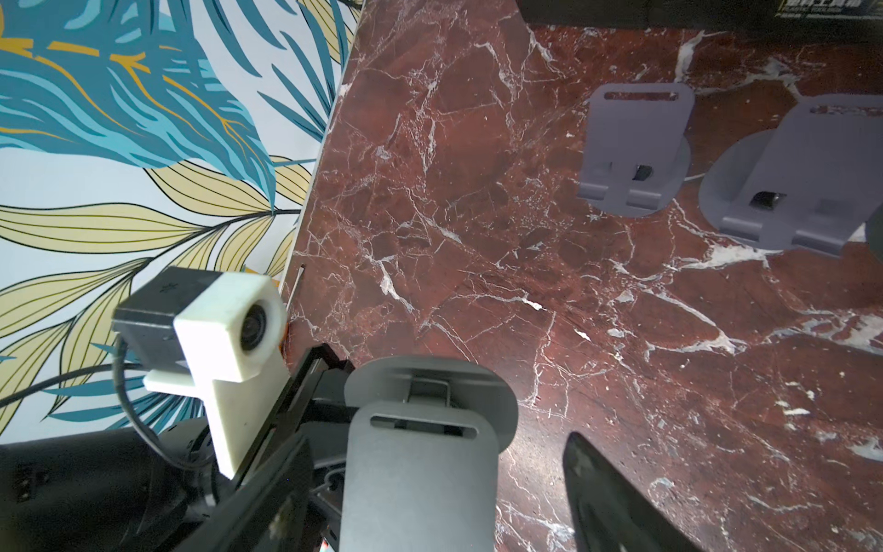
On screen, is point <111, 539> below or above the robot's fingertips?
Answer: below
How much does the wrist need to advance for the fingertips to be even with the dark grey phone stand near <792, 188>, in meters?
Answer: 0.129
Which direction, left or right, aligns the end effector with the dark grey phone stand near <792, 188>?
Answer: right
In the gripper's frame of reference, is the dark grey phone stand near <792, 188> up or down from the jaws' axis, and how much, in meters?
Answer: up by 0.046
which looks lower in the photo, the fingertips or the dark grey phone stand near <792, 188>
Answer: the fingertips
